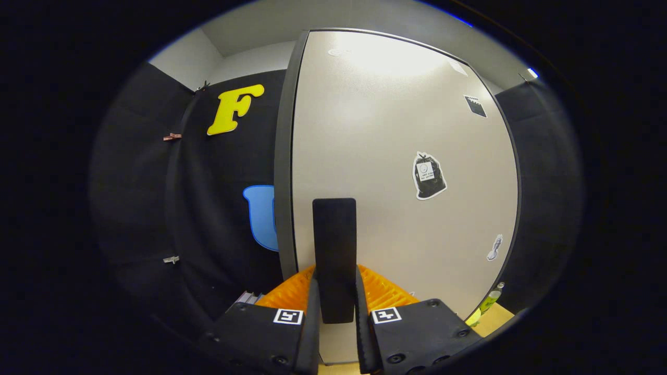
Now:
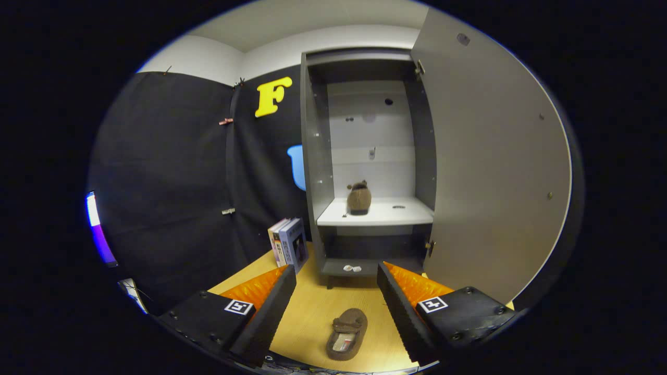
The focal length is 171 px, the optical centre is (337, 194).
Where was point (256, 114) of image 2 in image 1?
[208, 132]
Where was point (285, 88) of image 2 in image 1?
[254, 98]
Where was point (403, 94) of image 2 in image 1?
hidden
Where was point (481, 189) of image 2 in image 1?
out of view
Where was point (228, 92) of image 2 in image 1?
[186, 98]
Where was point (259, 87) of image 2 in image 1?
[222, 95]
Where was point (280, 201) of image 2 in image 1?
[230, 255]
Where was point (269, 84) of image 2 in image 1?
[234, 92]
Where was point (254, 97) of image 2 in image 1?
[212, 107]
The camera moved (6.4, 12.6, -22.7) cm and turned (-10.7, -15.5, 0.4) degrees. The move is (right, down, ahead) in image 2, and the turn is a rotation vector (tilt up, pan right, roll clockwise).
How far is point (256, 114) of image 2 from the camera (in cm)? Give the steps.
Match in image 1: (208, 132)
Lens distortion: too large to triangulate
Depth by eye ≈ 91.6 cm
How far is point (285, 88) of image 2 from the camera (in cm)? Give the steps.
Match in image 1: (254, 98)
Lens distortion: too large to triangulate
Depth by eye ≈ 85.2 cm
